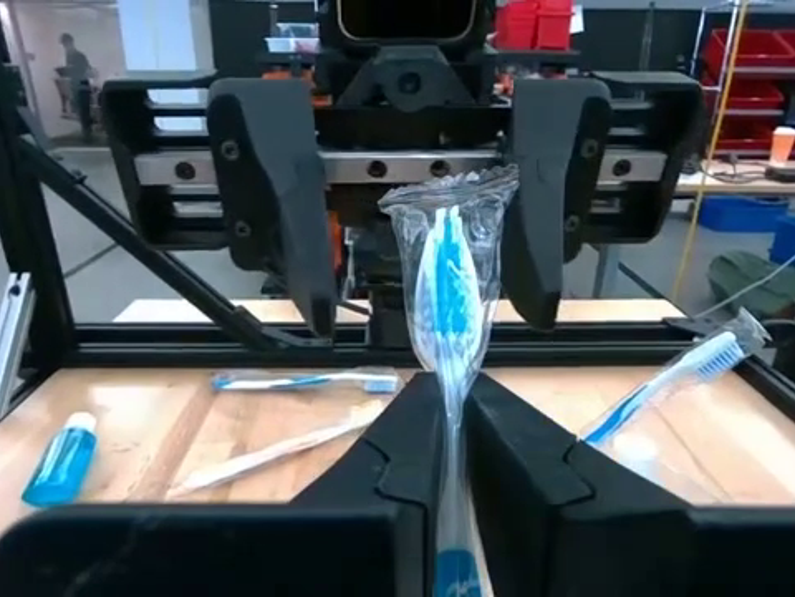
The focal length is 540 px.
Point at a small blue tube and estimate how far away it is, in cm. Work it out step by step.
Pixel: (57, 481)
Endpoints: (45, 452), (87, 473)
Apparent size = √((87 - 45)² + (473 - 452)²) = 47 px
Real size ≈ 3.5 cm
Distance from the camera = focal length × real size / apparent size = 540 × 3.5 / 47 = 40.2 cm
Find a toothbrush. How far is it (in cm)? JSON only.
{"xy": [716, 355], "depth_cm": 29.3}
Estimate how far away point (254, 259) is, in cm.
17.2
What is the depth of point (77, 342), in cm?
57.7
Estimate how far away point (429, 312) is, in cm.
10.6
